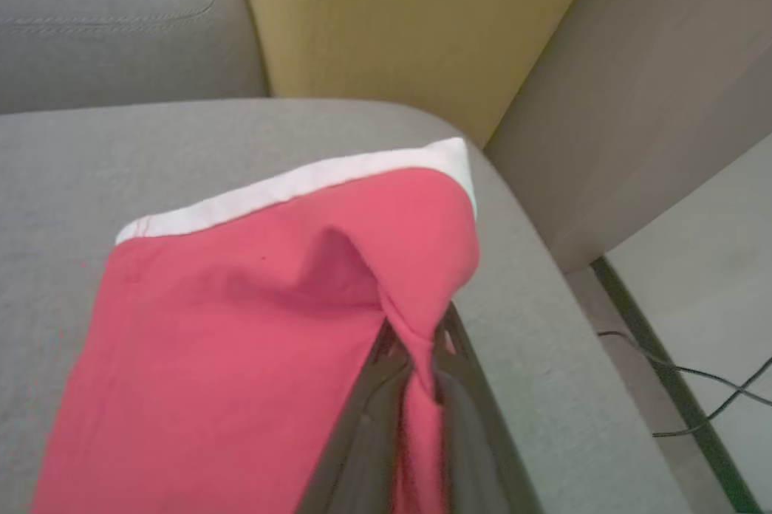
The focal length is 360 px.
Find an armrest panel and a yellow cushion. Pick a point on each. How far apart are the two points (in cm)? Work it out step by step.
Armrest panel: pixel (644, 109), depth ~ 37.1 cm
Yellow cushion: pixel (401, 50), depth ~ 34.5 cm
Offset in the image plane ~ 25.4 cm
Depth offset = 37.1 - 34.5 = 2.6 cm
Distance = sqrt(offset in the image plane**2 + depth offset**2) = sqrt(25.4**2 + 2.6**2) = 25.5 cm
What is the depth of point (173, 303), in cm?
16.5
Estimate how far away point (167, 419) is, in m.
0.147
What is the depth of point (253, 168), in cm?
22.6
